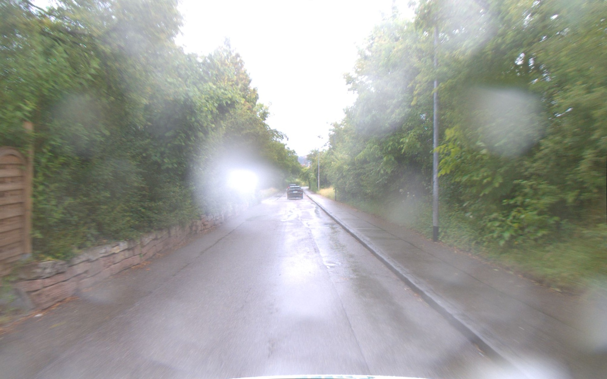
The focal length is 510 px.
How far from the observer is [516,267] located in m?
8.18

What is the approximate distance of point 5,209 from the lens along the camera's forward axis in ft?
20.1

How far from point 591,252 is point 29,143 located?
7.33 m

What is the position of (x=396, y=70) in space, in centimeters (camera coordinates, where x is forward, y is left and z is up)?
(1616, -279, 351)

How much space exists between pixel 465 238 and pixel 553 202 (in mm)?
3323

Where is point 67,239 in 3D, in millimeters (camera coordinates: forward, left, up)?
(7550, 3558, -751)

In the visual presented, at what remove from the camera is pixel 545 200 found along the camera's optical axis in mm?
7995

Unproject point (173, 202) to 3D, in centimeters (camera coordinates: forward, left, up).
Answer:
(1218, 321, -37)

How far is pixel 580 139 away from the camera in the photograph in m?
7.38

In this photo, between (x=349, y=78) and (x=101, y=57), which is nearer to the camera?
(x=101, y=57)

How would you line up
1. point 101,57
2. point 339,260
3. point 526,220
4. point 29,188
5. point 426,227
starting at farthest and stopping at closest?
1. point 426,227
2. point 339,260
3. point 526,220
4. point 101,57
5. point 29,188

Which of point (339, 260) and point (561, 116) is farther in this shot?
point (339, 260)

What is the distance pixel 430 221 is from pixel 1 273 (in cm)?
1022

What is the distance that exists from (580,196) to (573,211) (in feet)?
1.30

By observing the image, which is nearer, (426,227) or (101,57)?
(101,57)

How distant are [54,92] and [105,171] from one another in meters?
2.20

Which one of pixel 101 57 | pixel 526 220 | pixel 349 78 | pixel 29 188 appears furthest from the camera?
pixel 349 78

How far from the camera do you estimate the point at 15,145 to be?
647 centimetres

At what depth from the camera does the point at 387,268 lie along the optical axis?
9.86m

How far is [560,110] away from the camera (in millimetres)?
7347

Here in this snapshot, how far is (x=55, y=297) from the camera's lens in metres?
6.58

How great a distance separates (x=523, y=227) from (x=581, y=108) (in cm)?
242

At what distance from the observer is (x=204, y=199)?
53.4 feet
